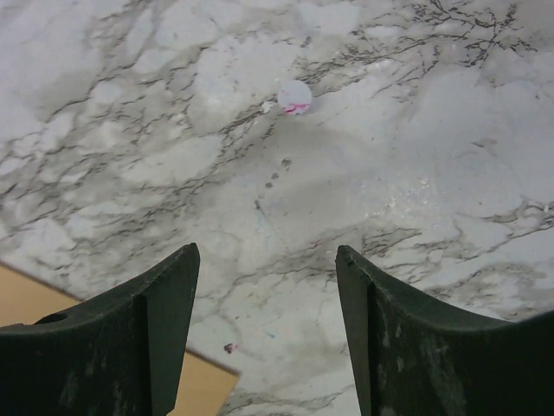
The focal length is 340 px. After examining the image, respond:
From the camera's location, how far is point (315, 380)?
0.891 feet

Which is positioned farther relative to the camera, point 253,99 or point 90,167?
point 90,167

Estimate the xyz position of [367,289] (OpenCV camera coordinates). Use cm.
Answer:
(2.5, 2.2, 9.6)

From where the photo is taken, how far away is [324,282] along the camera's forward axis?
246mm

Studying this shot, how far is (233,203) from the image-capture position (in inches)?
9.23

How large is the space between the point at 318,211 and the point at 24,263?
233 millimetres

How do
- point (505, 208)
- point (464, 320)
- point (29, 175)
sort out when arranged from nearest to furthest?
1. point (464, 320)
2. point (505, 208)
3. point (29, 175)

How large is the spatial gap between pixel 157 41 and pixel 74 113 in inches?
3.01

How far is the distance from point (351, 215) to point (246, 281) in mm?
91

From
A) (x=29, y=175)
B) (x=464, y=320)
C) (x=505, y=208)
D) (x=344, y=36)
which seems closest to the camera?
(x=464, y=320)

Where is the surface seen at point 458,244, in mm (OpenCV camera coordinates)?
(121, 23, 229)

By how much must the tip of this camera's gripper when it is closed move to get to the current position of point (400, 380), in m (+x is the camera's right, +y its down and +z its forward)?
(0.031, 0.016, -0.078)

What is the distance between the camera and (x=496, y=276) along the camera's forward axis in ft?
0.76

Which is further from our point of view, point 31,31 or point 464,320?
point 31,31

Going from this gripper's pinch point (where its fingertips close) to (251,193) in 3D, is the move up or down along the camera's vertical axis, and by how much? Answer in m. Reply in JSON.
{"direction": "up", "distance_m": 0.031}

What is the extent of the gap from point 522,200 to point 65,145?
309 millimetres

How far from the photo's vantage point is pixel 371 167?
21.9 centimetres

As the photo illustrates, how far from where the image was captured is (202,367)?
0.898 ft

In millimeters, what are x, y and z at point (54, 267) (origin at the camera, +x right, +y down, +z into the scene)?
(-177, 45, 263)

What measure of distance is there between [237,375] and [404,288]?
0.23 m

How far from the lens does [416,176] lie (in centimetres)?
21.8

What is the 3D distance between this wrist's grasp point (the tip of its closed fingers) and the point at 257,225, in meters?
0.09

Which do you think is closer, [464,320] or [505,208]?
[464,320]

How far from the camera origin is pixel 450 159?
21.3 cm

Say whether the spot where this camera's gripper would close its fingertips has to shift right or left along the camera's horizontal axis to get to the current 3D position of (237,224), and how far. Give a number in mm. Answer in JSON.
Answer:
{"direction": "left", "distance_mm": 24}

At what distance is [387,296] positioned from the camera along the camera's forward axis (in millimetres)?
88

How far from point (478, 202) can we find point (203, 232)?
0.611ft
